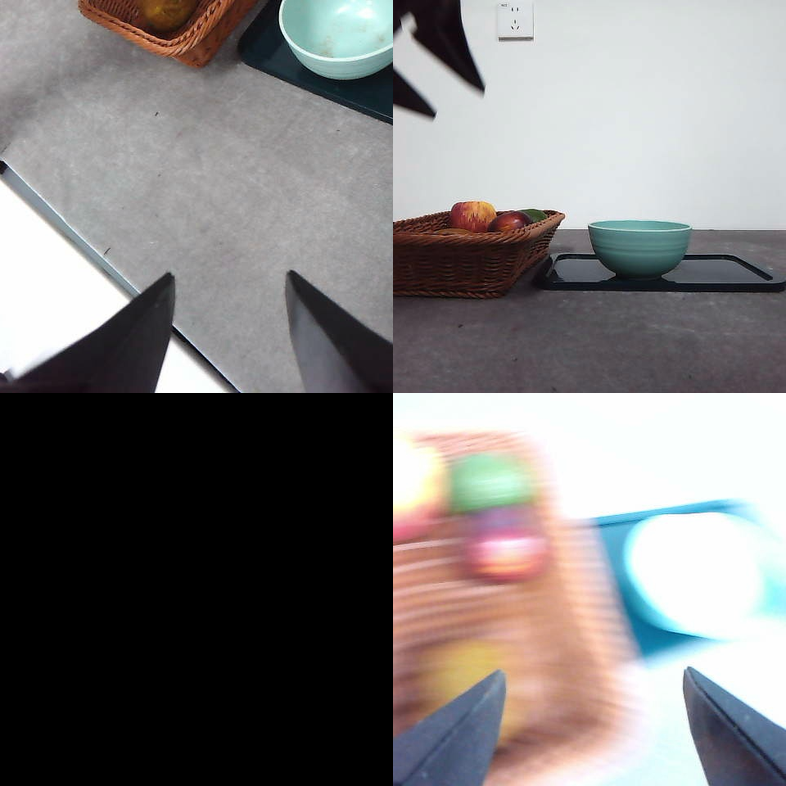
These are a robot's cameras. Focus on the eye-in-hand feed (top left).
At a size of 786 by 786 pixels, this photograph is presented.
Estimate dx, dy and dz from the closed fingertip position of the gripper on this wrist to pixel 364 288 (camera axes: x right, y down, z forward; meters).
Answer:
(0.116, 0.041, 0.149)

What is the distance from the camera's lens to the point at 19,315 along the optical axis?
38.1 centimetres

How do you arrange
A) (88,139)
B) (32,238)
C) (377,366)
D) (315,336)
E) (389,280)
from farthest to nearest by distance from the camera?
(88,139), (32,238), (389,280), (315,336), (377,366)

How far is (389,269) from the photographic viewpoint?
0.270 metres

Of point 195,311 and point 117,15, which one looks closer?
point 195,311

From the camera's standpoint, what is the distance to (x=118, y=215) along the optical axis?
0.384 meters

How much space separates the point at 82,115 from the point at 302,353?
419mm

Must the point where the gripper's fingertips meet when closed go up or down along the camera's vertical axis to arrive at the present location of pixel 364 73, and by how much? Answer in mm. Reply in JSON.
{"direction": "up", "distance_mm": 134}

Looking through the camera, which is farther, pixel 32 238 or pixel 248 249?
pixel 32 238

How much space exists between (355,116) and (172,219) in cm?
19.5

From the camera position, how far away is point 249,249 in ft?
1.045

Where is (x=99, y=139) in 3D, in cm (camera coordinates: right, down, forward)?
(-11.0, -6.5, 43.3)

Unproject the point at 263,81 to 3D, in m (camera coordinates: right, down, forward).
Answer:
(0.069, -0.119, 0.378)

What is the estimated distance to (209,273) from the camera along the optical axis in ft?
1.064

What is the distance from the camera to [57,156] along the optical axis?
1.470 feet

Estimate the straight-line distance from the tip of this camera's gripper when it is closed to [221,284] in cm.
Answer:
20.0

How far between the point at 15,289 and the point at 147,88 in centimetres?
25.8

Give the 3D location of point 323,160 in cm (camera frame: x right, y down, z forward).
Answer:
(11.4, -3.3, 32.1)

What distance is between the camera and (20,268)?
0.403 metres

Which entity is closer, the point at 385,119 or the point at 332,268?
the point at 332,268

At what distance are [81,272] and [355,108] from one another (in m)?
0.302

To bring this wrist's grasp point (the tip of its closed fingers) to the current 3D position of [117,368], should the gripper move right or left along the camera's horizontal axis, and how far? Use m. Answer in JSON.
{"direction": "left", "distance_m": 0.028}

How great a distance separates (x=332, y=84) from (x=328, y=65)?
44 millimetres

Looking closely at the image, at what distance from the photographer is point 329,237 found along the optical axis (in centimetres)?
29.6

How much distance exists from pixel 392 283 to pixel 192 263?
16.4cm

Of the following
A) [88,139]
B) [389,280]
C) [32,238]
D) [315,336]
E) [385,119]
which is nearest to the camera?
[315,336]

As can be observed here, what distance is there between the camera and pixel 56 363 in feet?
0.248
